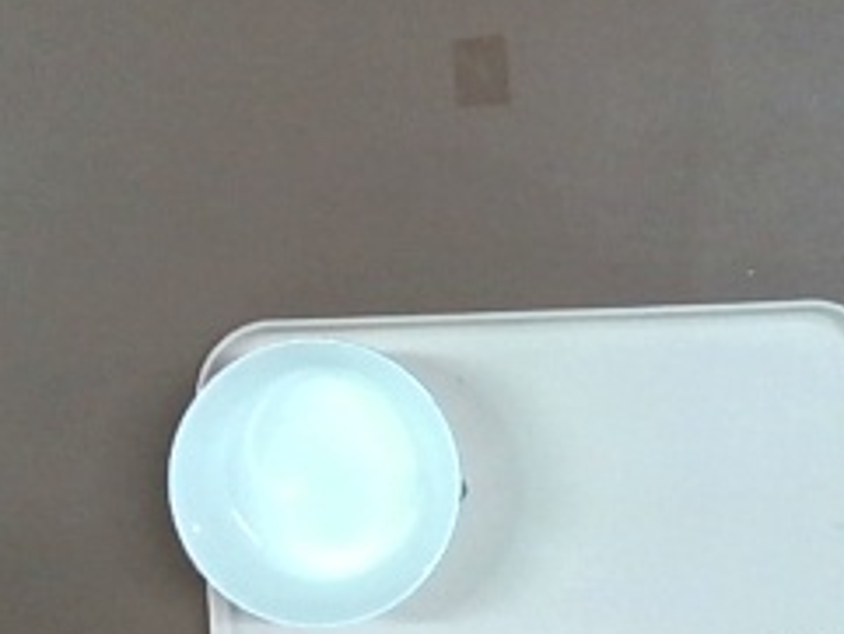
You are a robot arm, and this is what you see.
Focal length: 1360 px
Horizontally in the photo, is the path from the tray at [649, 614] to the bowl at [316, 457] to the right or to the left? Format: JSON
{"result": "left"}
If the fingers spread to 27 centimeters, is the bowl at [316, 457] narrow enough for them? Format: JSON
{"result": true}
